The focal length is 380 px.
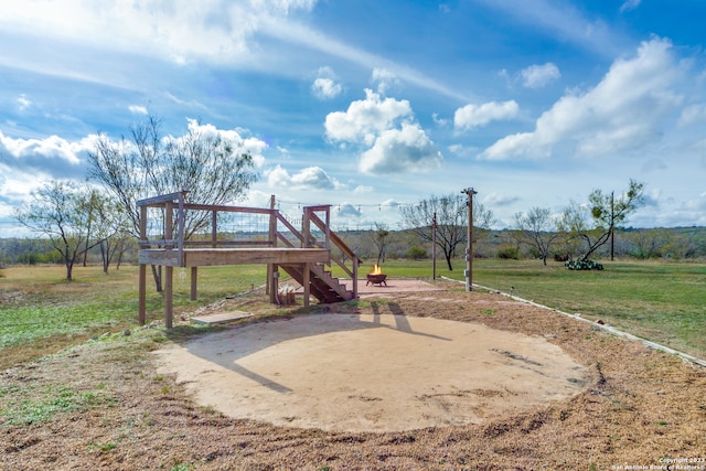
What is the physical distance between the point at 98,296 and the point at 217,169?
6.83 meters

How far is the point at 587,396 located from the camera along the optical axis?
13.5 ft

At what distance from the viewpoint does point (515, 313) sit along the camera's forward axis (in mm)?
8578

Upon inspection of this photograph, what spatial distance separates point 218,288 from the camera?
53.1ft

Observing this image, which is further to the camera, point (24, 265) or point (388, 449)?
point (24, 265)

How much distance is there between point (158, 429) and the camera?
10.7 feet

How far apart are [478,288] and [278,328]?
28.4 ft

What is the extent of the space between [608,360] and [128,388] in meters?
6.27

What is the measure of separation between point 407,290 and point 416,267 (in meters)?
15.4

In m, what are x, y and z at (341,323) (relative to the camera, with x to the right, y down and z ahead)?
(-0.24, 1.81, 7.82)

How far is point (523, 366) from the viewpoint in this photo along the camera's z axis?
5082mm

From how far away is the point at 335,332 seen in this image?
7.04m

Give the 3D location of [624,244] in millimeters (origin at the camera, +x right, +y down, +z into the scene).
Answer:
(31405, 1019, 44062)

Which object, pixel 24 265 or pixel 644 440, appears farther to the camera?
pixel 24 265

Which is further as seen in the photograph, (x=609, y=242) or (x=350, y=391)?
(x=609, y=242)

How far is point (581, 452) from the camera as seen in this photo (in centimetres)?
297

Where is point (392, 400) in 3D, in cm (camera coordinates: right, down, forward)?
(40, 169, 390)

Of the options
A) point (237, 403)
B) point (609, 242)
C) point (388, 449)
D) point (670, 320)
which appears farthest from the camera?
point (609, 242)

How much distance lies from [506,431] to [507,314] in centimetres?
558

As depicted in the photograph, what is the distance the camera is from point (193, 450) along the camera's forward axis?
2.95m

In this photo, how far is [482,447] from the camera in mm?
3045

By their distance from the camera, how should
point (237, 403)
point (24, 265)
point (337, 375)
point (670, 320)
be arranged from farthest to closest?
point (24, 265) → point (670, 320) → point (337, 375) → point (237, 403)

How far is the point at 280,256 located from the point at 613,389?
669cm
